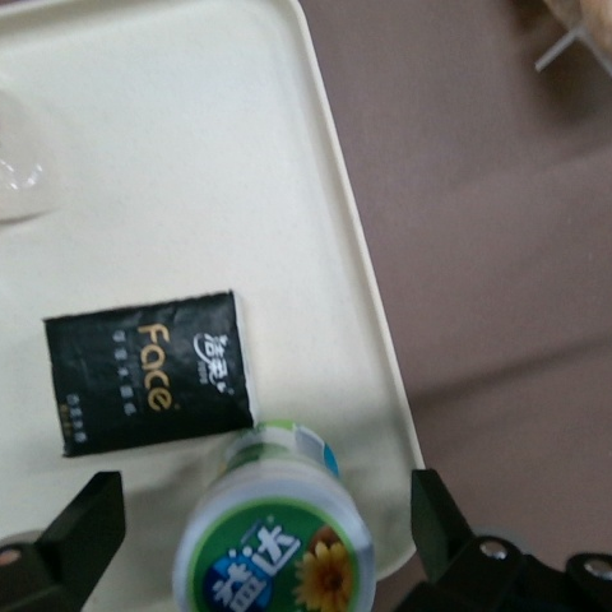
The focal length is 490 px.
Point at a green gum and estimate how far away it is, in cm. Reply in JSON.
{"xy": [276, 545], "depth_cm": 13.1}
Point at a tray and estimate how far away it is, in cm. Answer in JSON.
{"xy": [144, 177], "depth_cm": 21.1}
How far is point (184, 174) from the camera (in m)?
0.212
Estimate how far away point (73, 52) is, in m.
0.211
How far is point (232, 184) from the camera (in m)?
0.213
